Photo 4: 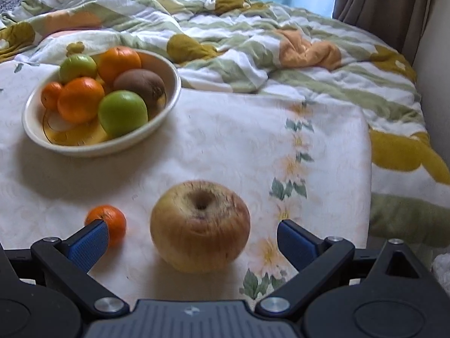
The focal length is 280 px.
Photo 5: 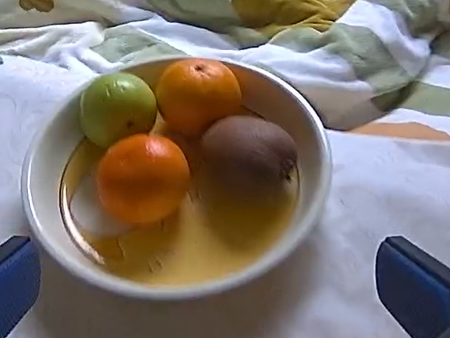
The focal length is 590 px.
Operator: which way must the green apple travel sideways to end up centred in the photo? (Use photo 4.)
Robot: right
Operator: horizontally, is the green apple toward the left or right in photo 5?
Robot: left
